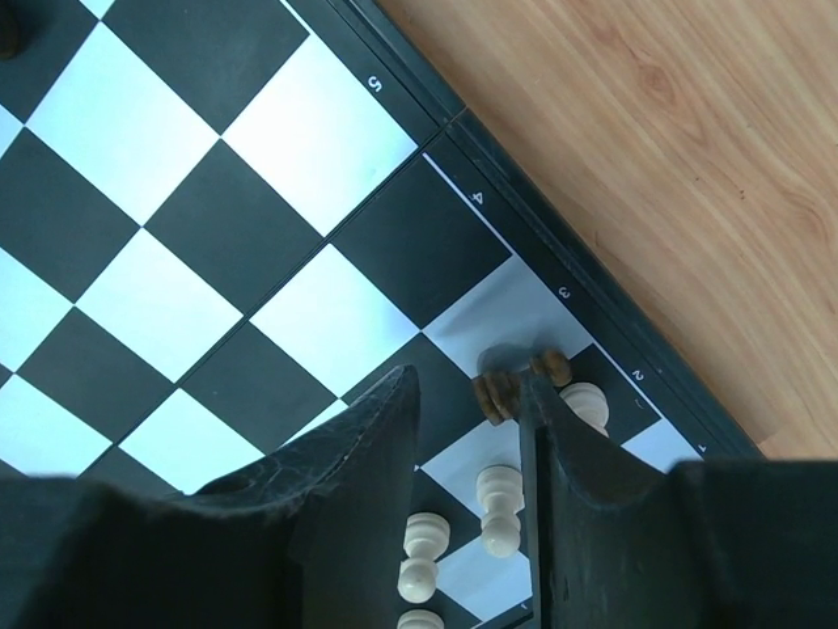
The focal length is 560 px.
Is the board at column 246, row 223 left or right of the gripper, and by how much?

Left by 6.0cm

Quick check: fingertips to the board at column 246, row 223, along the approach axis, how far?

Approximately 3.3cm

